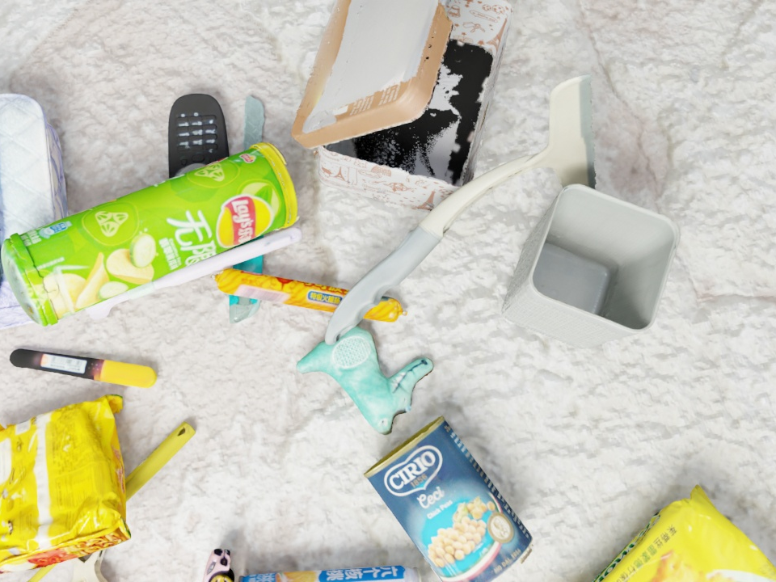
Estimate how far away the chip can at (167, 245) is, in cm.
56.5
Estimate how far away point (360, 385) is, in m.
0.584
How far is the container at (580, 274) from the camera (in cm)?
57.2
